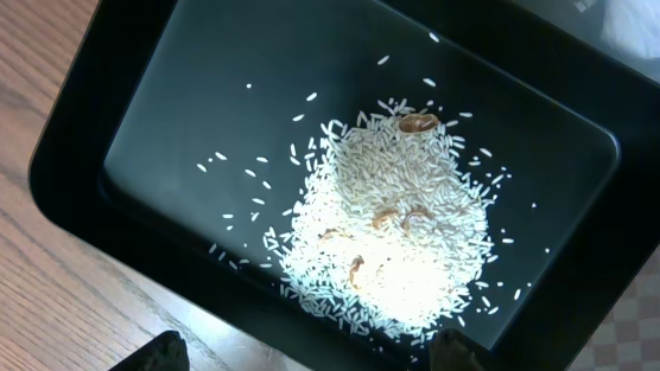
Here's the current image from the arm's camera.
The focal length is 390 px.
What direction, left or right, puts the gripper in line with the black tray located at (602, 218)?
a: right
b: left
a
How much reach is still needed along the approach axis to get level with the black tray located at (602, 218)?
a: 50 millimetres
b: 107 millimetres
b
